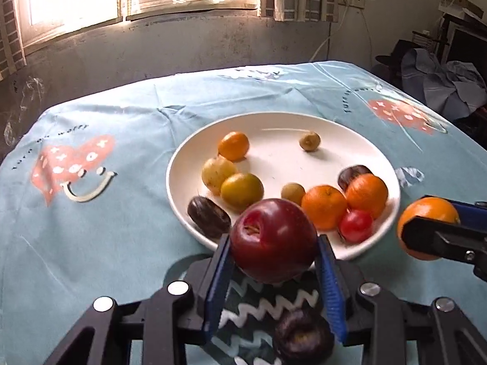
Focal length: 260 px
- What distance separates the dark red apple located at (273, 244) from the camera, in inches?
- around 3.9 in
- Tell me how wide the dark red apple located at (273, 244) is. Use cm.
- around 3.7 cm
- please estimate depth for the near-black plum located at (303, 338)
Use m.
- around 0.151 m
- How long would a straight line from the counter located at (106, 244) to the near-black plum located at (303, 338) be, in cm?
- around 19.6 cm
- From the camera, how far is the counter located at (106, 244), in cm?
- around 20.5 cm
